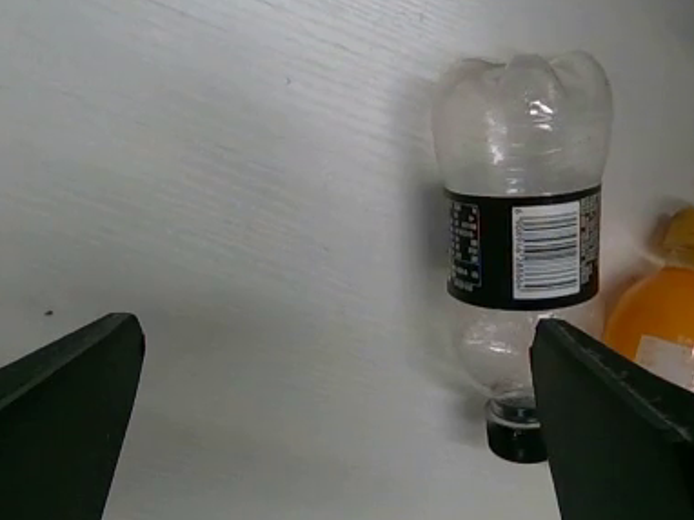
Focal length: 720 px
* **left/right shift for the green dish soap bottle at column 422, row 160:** No green dish soap bottle in this image
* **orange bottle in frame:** Yes
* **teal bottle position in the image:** No teal bottle visible
